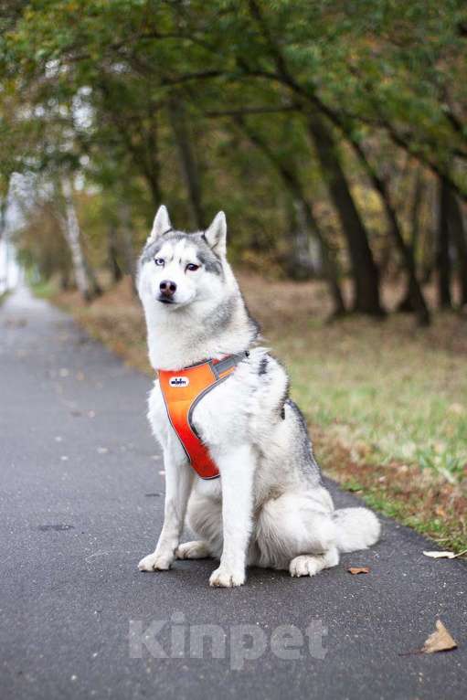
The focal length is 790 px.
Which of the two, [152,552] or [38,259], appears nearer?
[152,552]

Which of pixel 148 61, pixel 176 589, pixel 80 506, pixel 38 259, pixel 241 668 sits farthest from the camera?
pixel 38 259

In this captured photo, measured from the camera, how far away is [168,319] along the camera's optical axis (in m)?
4.67

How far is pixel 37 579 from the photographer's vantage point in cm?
446

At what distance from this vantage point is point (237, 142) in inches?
992

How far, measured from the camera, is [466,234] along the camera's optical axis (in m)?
25.9

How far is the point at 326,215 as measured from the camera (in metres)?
42.0

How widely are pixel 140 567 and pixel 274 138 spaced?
65.1 ft

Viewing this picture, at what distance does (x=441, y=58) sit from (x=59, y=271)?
171 feet

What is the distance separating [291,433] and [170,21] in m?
11.6

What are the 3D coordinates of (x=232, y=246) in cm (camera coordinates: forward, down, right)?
(3400, -444, -4)

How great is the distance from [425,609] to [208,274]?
86.7 inches

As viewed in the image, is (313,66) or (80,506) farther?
(313,66)

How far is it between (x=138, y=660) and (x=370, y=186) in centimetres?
3307

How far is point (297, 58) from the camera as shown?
12883 millimetres

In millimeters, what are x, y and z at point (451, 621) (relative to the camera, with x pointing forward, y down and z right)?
(4078, 1395, 1121)

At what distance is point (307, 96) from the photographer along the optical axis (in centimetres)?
1616

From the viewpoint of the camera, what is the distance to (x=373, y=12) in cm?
1235

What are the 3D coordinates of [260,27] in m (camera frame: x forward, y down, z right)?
(14.41, -5.84, 0.48)

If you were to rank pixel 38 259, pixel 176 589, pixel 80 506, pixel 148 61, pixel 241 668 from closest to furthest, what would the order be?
pixel 241 668, pixel 176 589, pixel 80 506, pixel 148 61, pixel 38 259

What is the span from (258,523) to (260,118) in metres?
18.9

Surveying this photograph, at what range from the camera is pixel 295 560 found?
15.6 feet

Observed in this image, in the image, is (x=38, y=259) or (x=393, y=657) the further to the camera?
(x=38, y=259)
